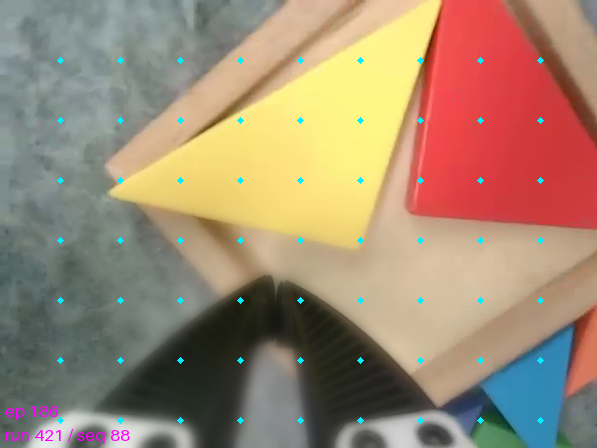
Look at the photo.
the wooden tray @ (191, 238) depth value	0.125 m
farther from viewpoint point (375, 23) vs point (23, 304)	Point (23, 304)
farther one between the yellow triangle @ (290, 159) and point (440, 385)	Point (440, 385)
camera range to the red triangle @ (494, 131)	0.120 m
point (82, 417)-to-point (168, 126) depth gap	0.044 m
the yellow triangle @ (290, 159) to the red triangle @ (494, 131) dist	0.059 m
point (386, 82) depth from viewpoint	0.116 m
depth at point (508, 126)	0.120 m
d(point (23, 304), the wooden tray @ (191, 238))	0.064 m
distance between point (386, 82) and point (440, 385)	0.099 m
